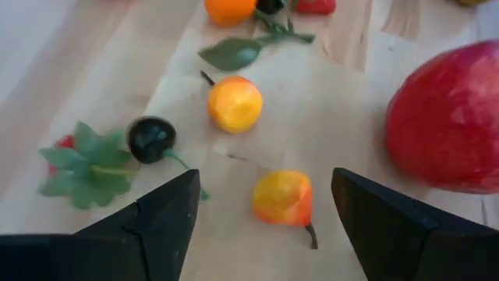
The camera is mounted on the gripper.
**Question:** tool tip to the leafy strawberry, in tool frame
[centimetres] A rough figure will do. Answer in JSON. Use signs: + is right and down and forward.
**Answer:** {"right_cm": -8, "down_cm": -1, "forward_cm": 0}

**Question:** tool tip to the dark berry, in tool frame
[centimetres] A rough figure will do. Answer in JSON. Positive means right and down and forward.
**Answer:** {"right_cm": -6, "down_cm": -1, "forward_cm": 2}

